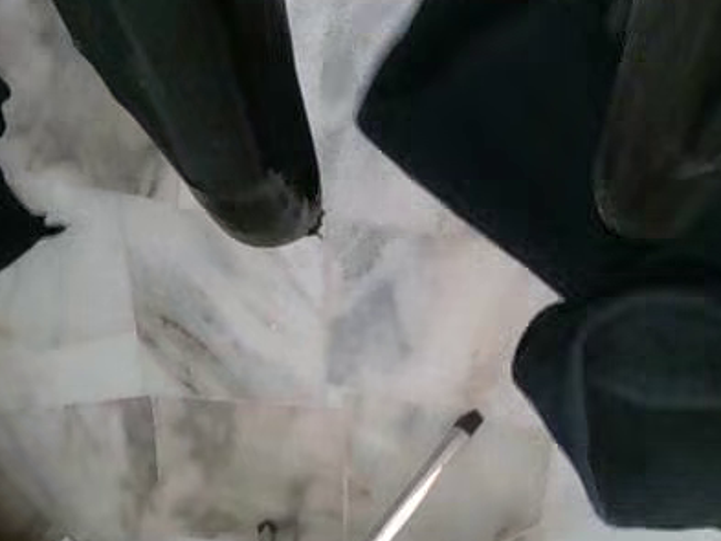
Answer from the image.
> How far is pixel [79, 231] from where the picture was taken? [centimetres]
about 109.7 cm
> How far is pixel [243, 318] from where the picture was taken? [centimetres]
about 106.8 cm
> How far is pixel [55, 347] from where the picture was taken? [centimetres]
about 122.1 cm
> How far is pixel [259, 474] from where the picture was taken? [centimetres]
about 119.2 cm
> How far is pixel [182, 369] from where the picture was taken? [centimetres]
about 114.9 cm
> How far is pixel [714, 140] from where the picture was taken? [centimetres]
about 7.1 cm
